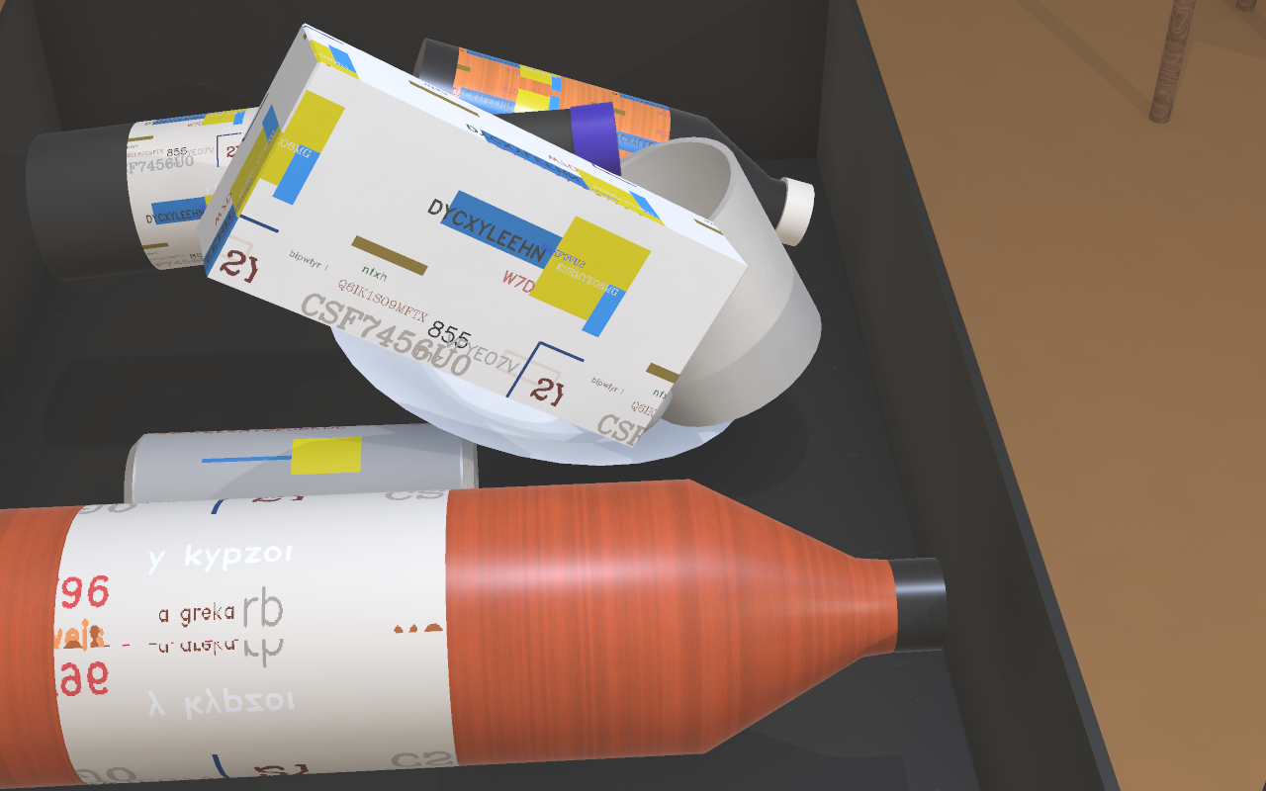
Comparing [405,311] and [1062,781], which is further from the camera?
[405,311]

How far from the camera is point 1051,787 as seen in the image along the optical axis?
0.539 meters

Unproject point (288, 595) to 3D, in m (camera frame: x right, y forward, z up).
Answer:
(-0.102, 0.529, -0.059)

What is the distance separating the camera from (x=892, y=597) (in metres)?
0.563

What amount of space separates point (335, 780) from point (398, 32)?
0.409m

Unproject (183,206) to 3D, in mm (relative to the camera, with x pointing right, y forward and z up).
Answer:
(-176, 695, 74)

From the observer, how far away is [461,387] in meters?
0.735

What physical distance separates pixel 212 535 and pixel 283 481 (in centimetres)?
14.2

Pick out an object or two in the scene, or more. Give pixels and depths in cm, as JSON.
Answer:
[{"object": "bottle", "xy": [421, 629], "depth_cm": 52.8}]

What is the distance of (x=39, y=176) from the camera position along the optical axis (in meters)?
0.696

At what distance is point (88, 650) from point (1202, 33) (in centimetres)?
239.1

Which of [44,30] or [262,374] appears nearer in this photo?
[262,374]

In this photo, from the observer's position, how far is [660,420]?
2.431ft

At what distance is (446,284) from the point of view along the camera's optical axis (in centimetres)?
59.8

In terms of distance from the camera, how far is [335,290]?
587 mm

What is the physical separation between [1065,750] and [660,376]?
0.200 metres

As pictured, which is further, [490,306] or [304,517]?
[490,306]

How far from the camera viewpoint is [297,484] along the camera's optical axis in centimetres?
68.3
